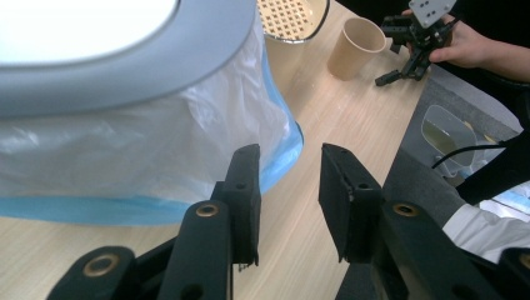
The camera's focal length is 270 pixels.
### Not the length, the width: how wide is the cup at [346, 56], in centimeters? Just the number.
5.7

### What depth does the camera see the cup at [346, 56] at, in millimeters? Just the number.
424

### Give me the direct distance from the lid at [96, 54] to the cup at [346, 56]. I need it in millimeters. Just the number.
395

